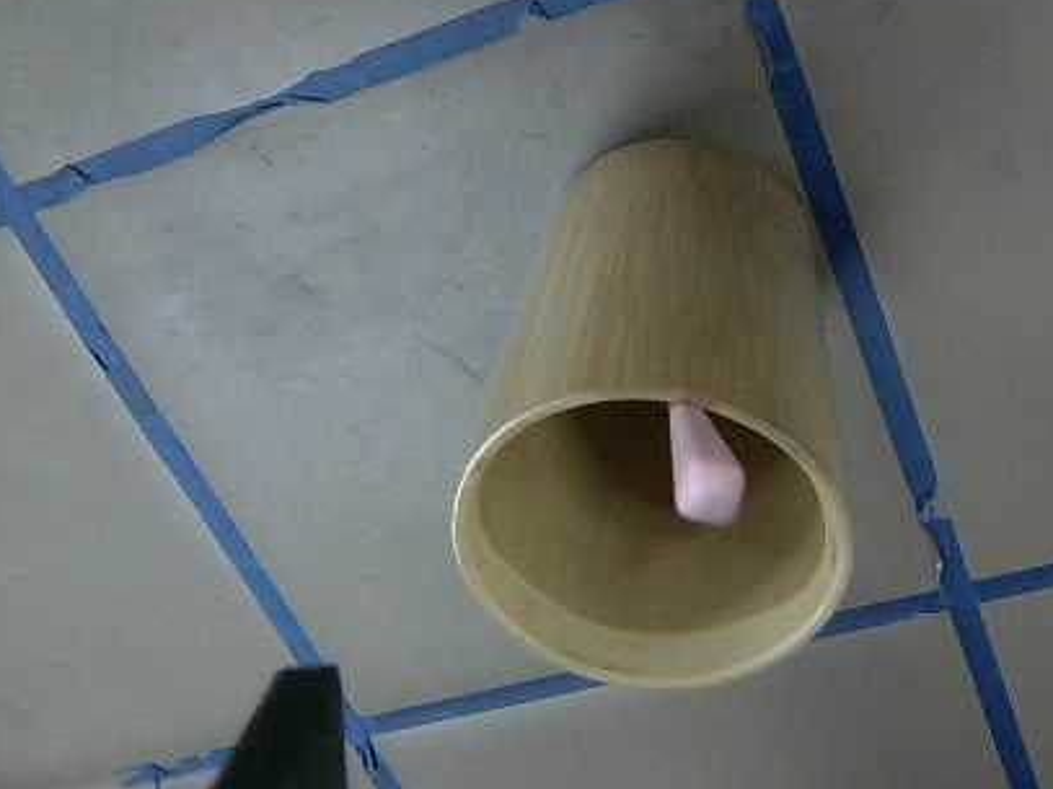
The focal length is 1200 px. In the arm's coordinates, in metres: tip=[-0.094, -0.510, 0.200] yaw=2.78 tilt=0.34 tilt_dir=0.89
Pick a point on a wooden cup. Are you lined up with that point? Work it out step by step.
Wooden cup: at (658, 316)
Going straight down, the gripper lands at: (721, 353)
Gap right in the image ≈ -0.014 m
Gap up in the image ≈ 0.003 m
Image right, in the arm's axes = (cos(yaw), sin(yaw)) = (cos(2.78), sin(2.78)) = (-0.935, 0.354)
Image up, in the arm's axes = (-sin(yaw), cos(yaw)) = (-0.354, -0.935)
Move = gap right × image right + gap up × image up = -0.014 × (-0.935, 0.354) + 0.003 × (-0.354, -0.935) = (0.012, -0.008) m
Goal = tip + move = (-0.094, -0.510) + (0.012, -0.008) = (-0.082, -0.518) m
Length of the move = √(0.012² + (-0.008)²) = 0.014 m
Lined up (within 0.02 m)? 0.014 < 0.02, so yes
